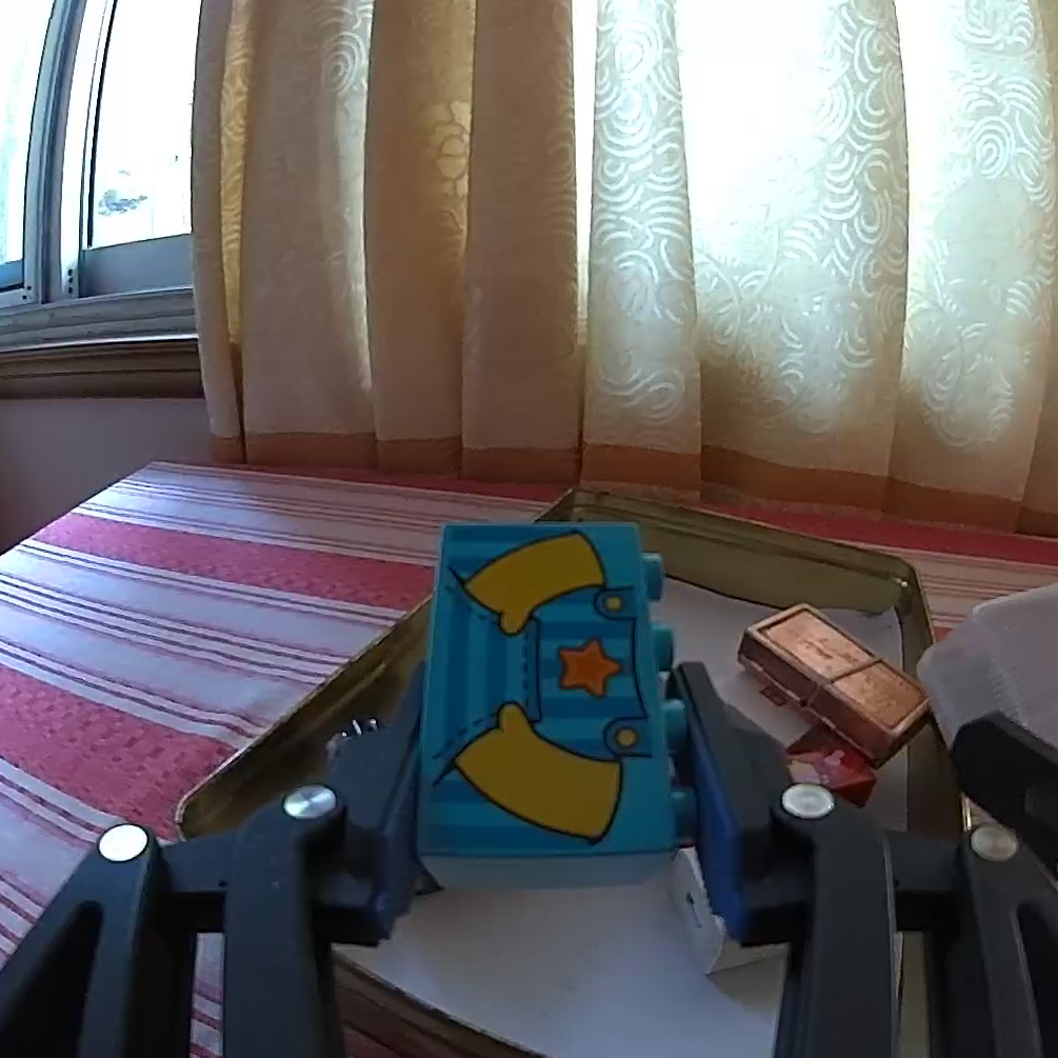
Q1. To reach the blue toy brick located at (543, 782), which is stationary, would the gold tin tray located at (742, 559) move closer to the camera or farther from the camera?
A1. Closer

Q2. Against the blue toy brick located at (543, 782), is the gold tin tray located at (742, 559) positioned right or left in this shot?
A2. Right

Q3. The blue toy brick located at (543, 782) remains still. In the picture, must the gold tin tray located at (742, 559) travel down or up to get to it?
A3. Down

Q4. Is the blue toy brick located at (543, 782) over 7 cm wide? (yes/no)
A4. No

